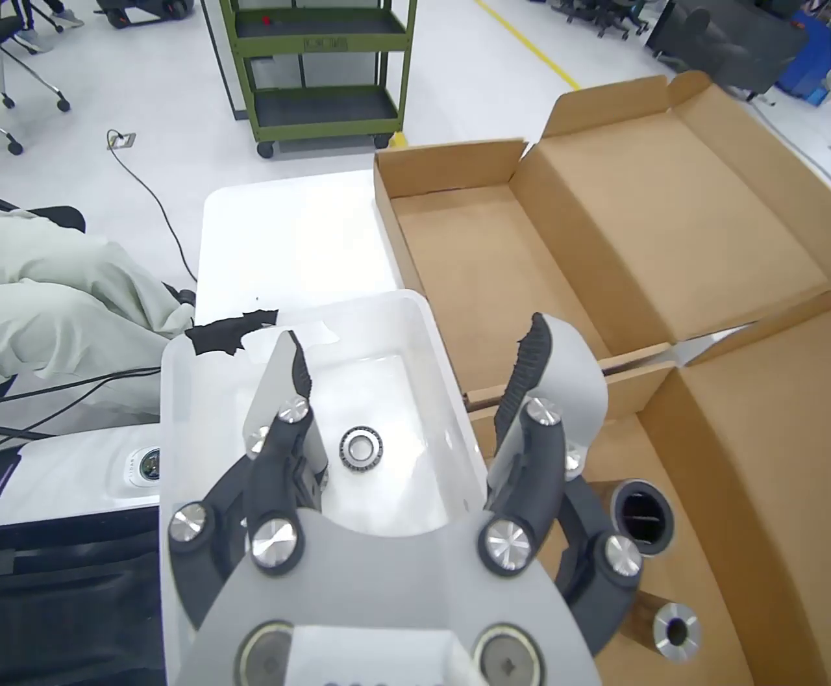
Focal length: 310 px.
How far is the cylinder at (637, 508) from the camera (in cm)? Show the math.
Actual span ≈ 5.0 cm
Endpoints: (622, 481), (661, 552)
Span in pixels = √((661 − 622)² + (552 − 481)²) = 81 px
Distance from the camera = focal length × actual span ÷ span in pixels = 310 × 5.0 ÷ 81 = 19.1 cm
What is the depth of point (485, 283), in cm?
36.6
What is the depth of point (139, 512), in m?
0.438
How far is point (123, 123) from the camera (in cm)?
139.2
